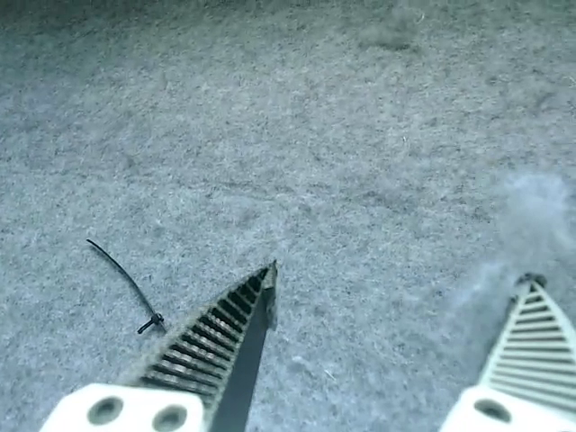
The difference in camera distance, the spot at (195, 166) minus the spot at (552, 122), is 4.5 centimetres.
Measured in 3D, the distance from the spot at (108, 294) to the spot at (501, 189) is 21.9 centimetres.
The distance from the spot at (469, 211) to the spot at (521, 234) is 2.5 centimetres.
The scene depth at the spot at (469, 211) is 20.5 centimetres.
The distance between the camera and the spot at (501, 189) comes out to 20.6 centimetres.
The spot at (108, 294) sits 23.2 centimetres from the camera.
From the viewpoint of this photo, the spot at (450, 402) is 16.8 centimetres away.
